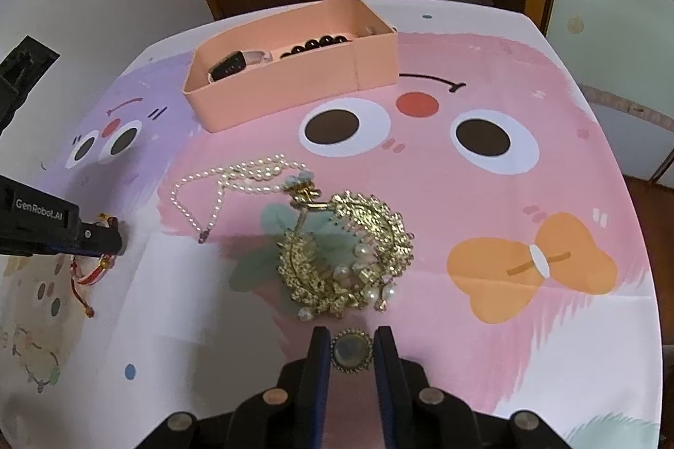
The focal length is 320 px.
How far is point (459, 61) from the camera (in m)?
0.250
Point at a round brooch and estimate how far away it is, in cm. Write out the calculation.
Position in the image: (351, 351)
Edge pixels: (351, 328), (351, 373)
Apparent span = 373 − 328 = 45 px
Real span ≈ 1.9 cm
Depth = focal length × real span ÷ apparent span = 320 × 1.9 ÷ 45 = 13.5 cm
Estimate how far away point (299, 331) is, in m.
0.156
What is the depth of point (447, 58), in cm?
25.3
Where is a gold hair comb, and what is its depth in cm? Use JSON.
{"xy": [345, 255], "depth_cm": 17.0}
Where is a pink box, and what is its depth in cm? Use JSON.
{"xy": [293, 64], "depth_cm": 20.4}
